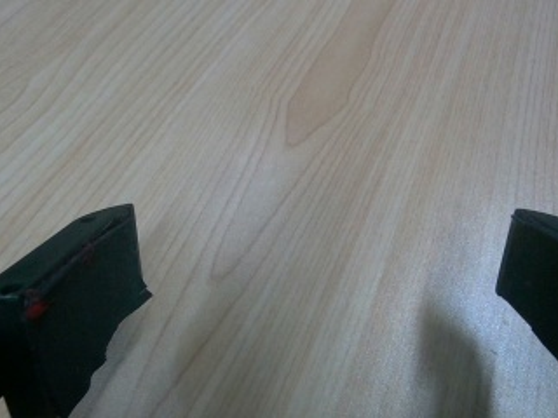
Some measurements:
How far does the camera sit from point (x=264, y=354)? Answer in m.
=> 0.106 m, roughly.
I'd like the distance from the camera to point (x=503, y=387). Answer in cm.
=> Depth: 9.7 cm.
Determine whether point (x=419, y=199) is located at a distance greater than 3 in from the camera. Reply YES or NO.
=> YES
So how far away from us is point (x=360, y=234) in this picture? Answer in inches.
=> Depth: 4.9 in.
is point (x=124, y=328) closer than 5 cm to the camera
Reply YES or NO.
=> NO
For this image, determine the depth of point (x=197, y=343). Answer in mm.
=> Close to 109 mm.
